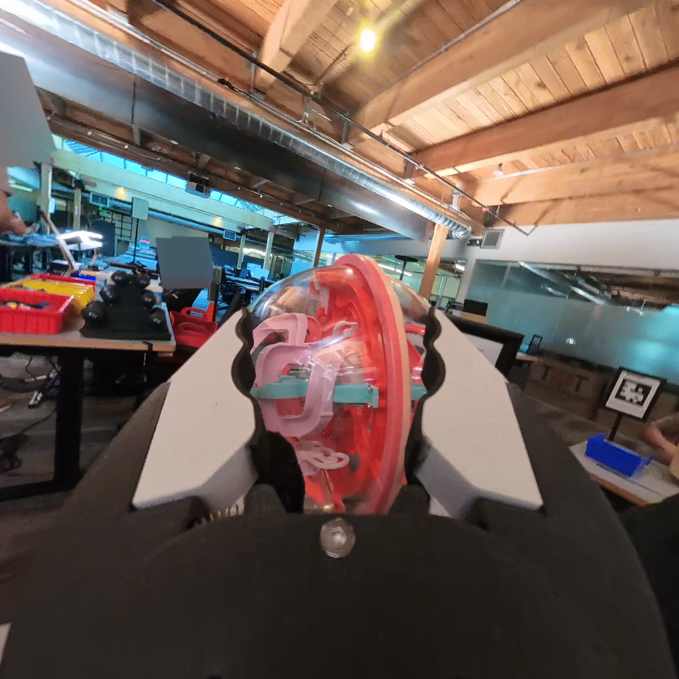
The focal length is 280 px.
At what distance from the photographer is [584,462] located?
1457 mm

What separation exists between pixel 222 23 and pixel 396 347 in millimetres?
4296

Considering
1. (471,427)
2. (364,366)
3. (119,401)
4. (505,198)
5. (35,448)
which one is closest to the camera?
(471,427)

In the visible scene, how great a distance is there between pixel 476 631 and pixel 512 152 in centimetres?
433.2

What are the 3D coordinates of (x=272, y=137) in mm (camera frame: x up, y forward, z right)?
(2300, 3237, -757)

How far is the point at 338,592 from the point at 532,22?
3223 mm

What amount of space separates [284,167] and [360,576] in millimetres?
4512

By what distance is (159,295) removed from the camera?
63.93 inches

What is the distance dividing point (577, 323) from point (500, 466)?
6054 mm

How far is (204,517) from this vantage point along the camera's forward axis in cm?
6.2

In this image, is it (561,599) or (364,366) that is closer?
(561,599)

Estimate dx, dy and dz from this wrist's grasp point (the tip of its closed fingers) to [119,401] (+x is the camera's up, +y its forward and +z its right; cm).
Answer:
(-49.0, 204.1, -169.2)

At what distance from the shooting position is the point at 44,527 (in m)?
1.17

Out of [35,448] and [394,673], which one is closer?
[394,673]

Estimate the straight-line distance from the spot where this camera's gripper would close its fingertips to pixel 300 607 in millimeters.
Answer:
123

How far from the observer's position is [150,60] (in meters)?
2.49

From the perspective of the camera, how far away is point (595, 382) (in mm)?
4444

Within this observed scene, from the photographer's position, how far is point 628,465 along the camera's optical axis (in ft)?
4.63

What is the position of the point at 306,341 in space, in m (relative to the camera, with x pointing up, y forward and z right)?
(-0.001, 0.148, -0.017)

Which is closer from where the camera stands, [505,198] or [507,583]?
[507,583]

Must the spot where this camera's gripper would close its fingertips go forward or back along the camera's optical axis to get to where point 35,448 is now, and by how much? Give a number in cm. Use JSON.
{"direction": "forward", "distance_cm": 140.7}

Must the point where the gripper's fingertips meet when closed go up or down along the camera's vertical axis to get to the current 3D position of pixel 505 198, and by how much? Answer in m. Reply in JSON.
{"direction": "up", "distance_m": 2.230}

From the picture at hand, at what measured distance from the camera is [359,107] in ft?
11.83

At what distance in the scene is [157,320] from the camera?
4.587 feet

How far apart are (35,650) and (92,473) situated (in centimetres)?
2.9

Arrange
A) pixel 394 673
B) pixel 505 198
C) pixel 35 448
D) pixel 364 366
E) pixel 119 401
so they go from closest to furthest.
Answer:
pixel 394 673 < pixel 364 366 < pixel 35 448 < pixel 119 401 < pixel 505 198

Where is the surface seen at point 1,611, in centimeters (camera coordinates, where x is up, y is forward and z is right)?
(-81.7, 85.4, -101.4)
